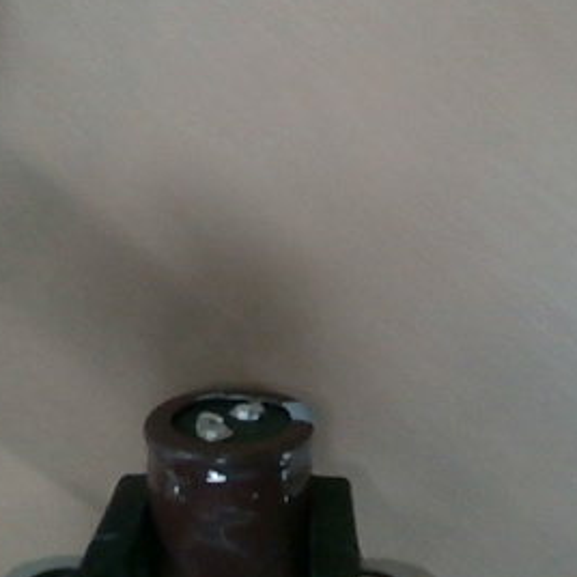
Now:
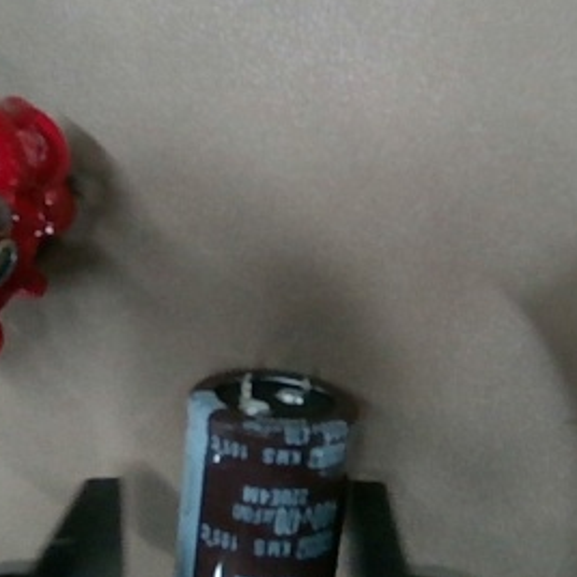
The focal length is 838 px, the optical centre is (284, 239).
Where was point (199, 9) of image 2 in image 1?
out of view
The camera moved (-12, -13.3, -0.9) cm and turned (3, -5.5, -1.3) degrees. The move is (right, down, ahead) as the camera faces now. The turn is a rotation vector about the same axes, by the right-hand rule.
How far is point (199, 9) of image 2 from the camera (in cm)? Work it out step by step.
Match in image 1: out of view, so can't triangulate
Estimated depth ≈ 15.2 cm
